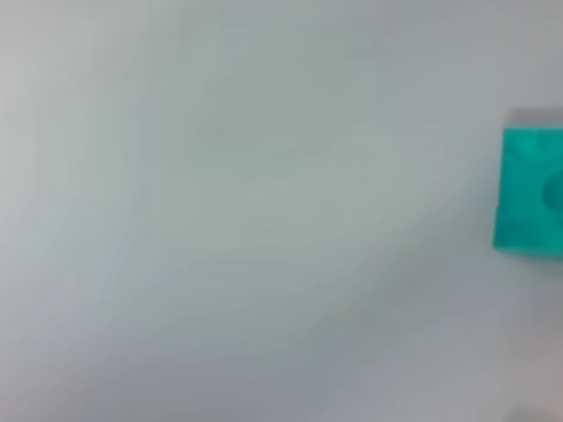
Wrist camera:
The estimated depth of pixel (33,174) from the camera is 32 cm.
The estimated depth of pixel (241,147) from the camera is 29 cm.
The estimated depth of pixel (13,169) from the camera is 32 cm.
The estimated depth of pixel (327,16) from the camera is 29 cm.
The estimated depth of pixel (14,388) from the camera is 30 cm.
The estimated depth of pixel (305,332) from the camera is 27 cm.
